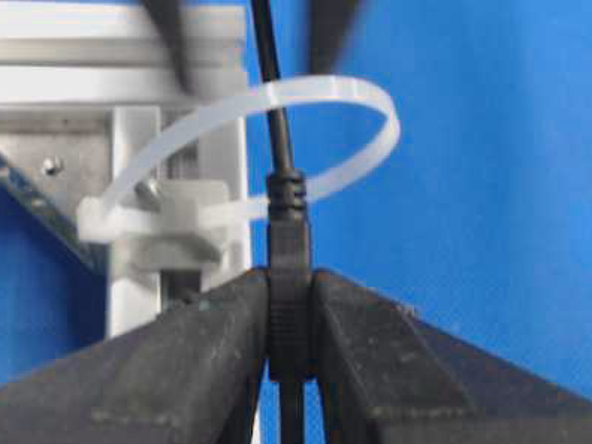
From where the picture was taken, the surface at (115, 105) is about twenty-one centimetres away.
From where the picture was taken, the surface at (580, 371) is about twenty-three centimetres away.
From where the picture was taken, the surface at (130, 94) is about twenty-one centimetres away.
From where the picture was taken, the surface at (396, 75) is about twenty-seven centimetres away.
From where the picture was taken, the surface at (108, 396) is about eight centimetres away.
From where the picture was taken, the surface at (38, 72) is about twenty-one centimetres away.
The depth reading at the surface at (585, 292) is twenty-four centimetres.
